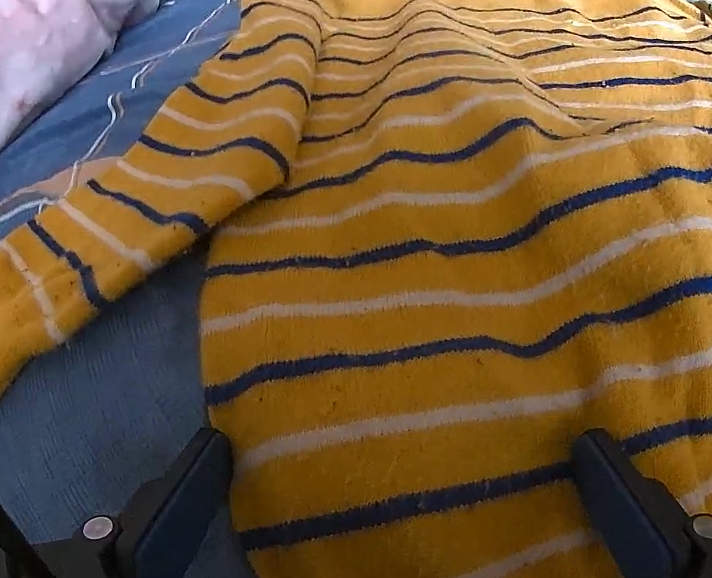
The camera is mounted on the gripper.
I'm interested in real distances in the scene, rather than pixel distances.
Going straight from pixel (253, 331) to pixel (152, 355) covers 1.5 in.
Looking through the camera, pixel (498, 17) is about 10.2 in away.
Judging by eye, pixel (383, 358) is 4.4 in from the camera.
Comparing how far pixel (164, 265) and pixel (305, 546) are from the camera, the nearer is pixel (305, 546).
